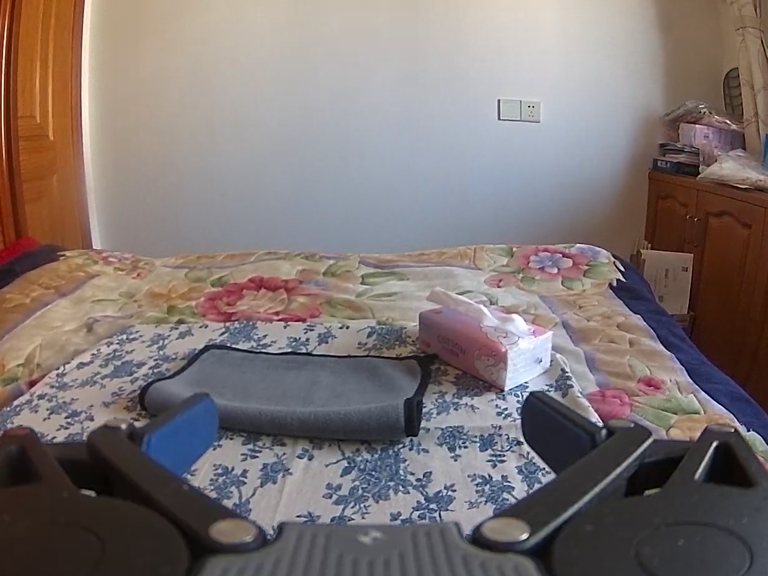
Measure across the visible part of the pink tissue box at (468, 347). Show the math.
Physical size: about 17.1 cm
Edge pixels: (418, 337), (549, 364)
Size in the image = sqrt((549 - 418)^2 + (364 - 337)^2) = 134 px
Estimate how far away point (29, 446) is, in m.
0.067
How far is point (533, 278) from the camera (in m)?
0.946
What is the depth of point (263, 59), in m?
1.653
